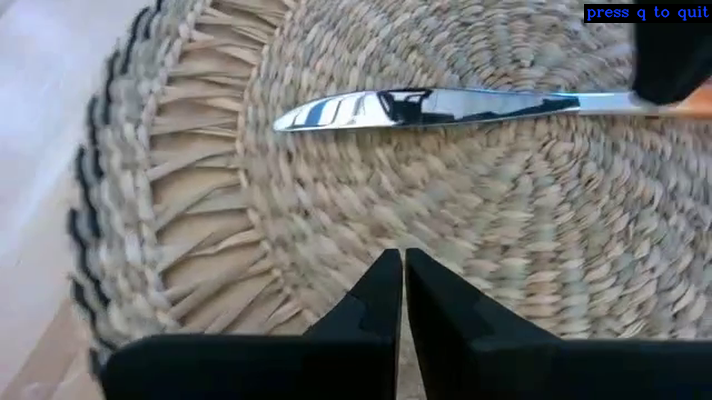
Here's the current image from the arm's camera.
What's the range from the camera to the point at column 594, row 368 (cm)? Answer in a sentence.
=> The point at column 594, row 368 appears at a camera distance of 3.4 cm.
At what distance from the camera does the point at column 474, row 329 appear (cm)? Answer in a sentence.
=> The point at column 474, row 329 sits 5.9 cm from the camera.
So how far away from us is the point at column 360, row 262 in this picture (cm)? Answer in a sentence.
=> The distance from the camera to the point at column 360, row 262 comes out to 14.3 cm.
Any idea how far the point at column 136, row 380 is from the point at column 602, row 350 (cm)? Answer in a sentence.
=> The Euclidean distance from the point at column 136, row 380 to the point at column 602, row 350 measures 4.5 cm.
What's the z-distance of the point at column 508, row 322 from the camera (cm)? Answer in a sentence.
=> The distance from the camera to the point at column 508, row 322 comes out to 6.2 cm.
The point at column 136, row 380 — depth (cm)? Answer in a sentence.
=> The camera is separated from the point at column 136, row 380 by 3.5 cm.
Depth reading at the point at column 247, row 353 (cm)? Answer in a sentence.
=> The depth of the point at column 247, row 353 is 3.4 cm.
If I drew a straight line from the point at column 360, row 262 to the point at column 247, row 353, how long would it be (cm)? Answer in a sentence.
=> From the point at column 360, row 262 to the point at column 247, row 353 it is 11.0 cm.
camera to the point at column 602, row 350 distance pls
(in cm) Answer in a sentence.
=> The point at column 602, row 350 is at a depth of 3.4 cm.
